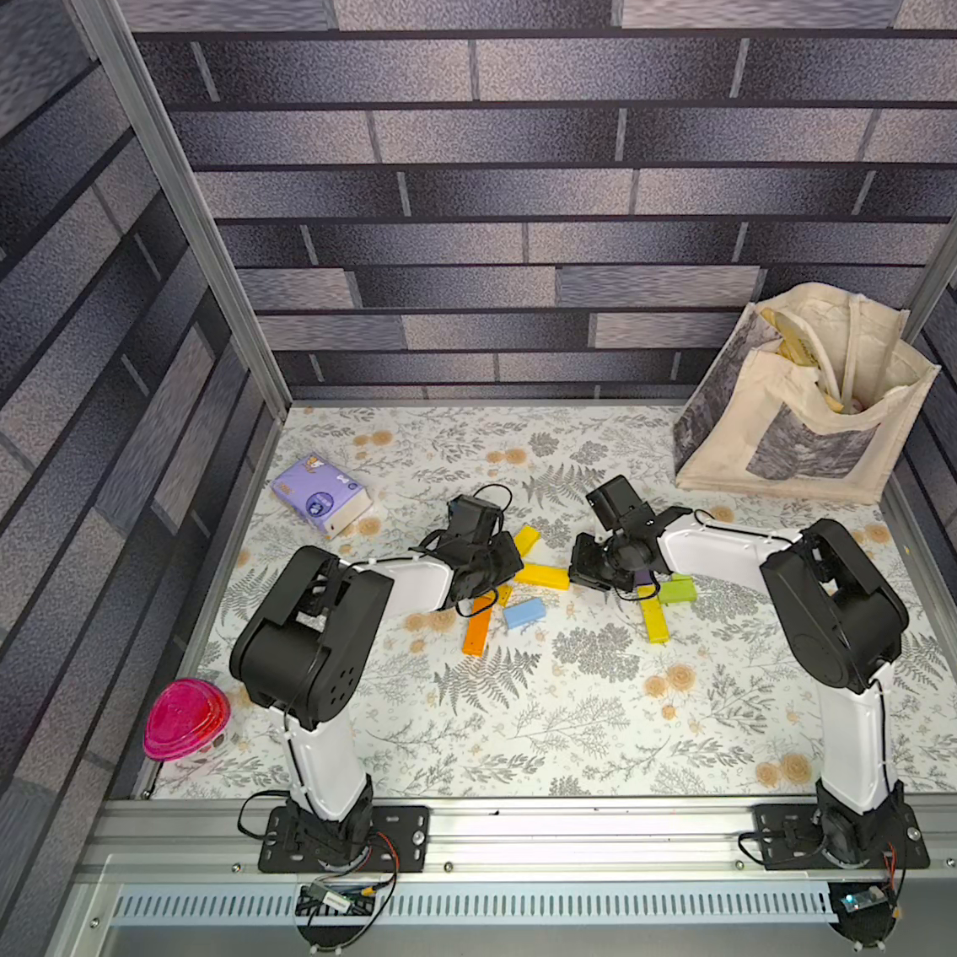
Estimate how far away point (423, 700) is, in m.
0.87
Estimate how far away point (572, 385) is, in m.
1.25
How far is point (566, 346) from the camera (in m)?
1.18
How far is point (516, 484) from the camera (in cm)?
111.2
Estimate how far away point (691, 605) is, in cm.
96.0
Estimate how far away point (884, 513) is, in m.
1.08
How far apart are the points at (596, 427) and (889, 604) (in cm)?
70.7
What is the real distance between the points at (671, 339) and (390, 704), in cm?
79.7
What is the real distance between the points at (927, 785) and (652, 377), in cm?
78.8
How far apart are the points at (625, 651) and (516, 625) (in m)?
0.17
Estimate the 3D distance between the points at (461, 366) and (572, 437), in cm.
26.1
